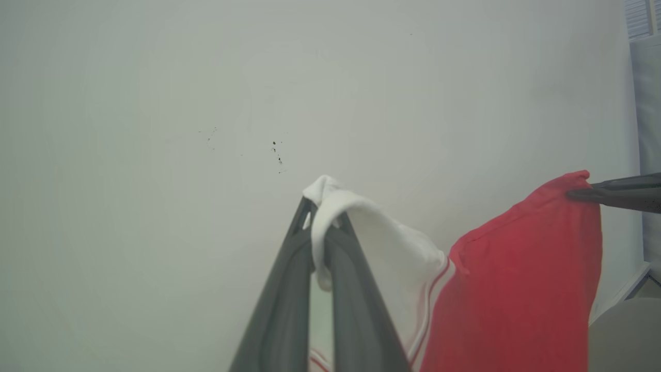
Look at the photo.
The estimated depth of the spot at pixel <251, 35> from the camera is 39 centimeters.
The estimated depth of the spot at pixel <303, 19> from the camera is 40 centimeters.
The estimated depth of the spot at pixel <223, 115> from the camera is 39 centimeters.
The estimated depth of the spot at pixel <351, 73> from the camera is 42 centimeters.
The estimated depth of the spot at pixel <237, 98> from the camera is 39 centimeters.
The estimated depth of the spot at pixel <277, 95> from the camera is 40 centimeters.
